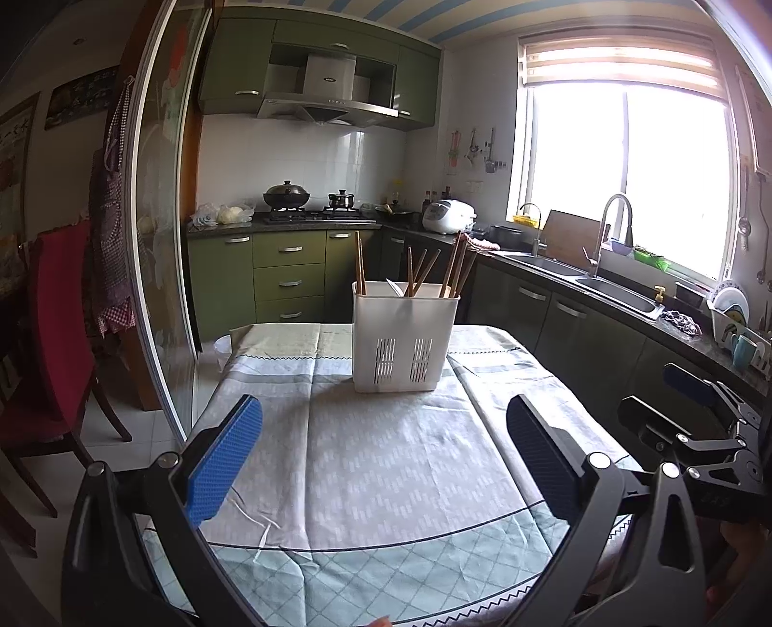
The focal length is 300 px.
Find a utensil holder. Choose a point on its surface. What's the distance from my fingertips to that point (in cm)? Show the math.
Where the fingertips would meet: pixel (383, 393), depth ≈ 13.1 cm
Utensil holder: pixel (400, 336), depth ≈ 40.3 cm
Ahead = object depth − fingertip depth = 40.3 − 13.1 = 27.2 cm
Right of the fingertips ≈ 2.3 cm
Down from the fingertips ≈ -0.8 cm
Total distance = √(ahead² + right² + down²) = √(27.2² + 2.3² + (-0.8)²) = 27.3 cm
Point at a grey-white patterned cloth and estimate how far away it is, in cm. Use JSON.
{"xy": [363, 508], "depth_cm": 25.8}
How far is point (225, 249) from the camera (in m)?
1.516
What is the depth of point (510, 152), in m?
1.565
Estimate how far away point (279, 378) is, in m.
0.448
